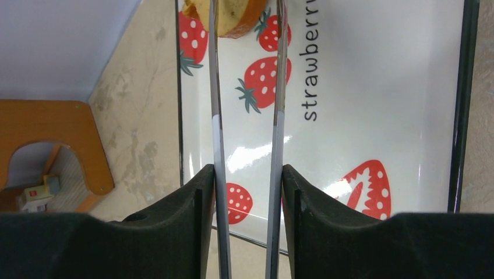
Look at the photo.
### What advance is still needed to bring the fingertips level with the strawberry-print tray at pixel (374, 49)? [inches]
3.4 inches or so.

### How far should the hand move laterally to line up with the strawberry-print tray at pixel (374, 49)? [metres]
Looks like 0.091 metres to the right.

